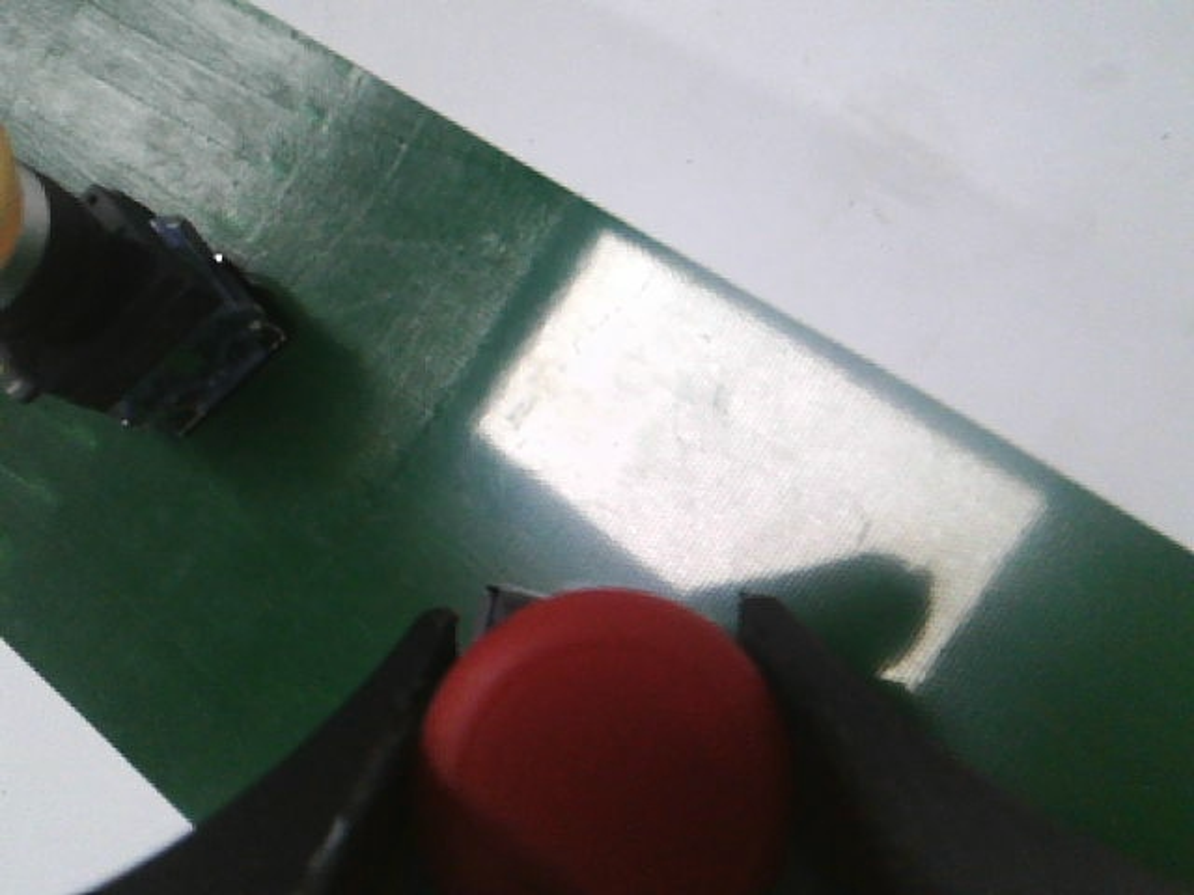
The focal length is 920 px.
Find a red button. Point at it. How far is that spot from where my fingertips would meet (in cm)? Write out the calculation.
Where the fingertips would meet: pixel (614, 678), depth ≈ 11.7 cm
Red button: pixel (607, 741), depth ≈ 8.5 cm
Ahead = object depth - fingertip depth = 8.5 - 11.7 = -3.2 cm
Right of the fingertips ≈ -0.1 cm
Down from the fingertips ≈ -0.3 cm
Total distance = √(ahead² + right² + down²) = √((-3.2)² + (-0.1)² + (-0.3)²) = 3.2 cm
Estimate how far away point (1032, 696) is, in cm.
15.6
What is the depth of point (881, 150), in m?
0.255
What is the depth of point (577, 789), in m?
0.083
